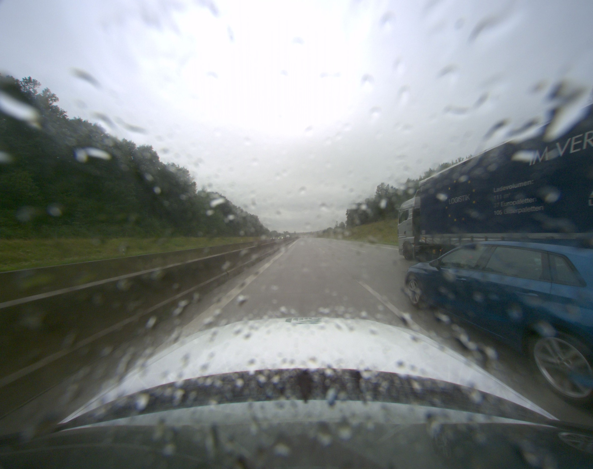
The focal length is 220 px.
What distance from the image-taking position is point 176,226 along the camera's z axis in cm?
7438

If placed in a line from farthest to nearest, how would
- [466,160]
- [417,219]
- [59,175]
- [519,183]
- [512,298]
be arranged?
[59,175] > [417,219] > [466,160] > [519,183] > [512,298]

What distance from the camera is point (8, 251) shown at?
20654 mm

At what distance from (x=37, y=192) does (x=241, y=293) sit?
50.1 metres

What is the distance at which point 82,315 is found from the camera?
2717 millimetres

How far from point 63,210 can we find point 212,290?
49.5m

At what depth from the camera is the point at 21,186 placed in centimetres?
3128

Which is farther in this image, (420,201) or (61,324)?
(420,201)

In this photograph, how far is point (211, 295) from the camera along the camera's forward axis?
580 cm

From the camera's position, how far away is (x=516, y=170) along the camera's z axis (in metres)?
6.06

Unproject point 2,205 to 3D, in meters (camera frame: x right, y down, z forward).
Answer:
(-41.03, -3.71, 30.51)

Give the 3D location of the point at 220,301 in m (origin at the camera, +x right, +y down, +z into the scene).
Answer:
(-1.88, 1.59, 5.24)

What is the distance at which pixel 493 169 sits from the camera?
685cm

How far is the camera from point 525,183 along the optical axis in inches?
228

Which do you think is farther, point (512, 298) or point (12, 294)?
point (12, 294)

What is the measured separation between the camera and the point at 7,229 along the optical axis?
28822mm

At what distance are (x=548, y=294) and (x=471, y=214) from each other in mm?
6709

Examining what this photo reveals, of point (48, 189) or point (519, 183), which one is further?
point (48, 189)

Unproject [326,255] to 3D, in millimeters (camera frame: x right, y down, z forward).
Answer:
(1859, 1574, 15898)

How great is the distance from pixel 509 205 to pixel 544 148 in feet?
5.06

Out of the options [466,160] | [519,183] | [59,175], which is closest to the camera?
[519,183]

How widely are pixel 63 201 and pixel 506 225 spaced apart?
57735mm

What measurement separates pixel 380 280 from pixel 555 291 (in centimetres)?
520
